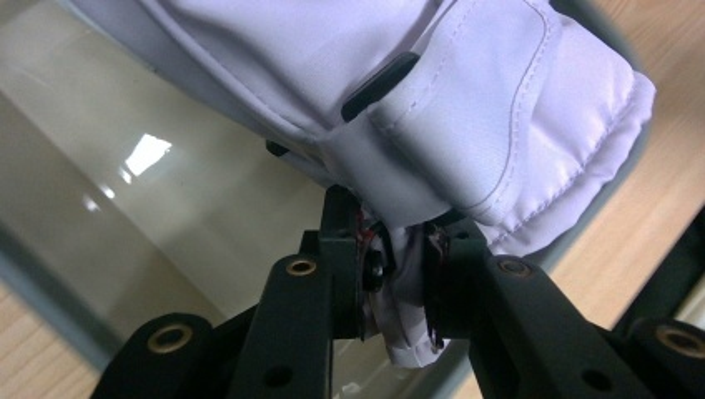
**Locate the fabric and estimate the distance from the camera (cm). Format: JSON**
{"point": [507, 142], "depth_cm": 7}

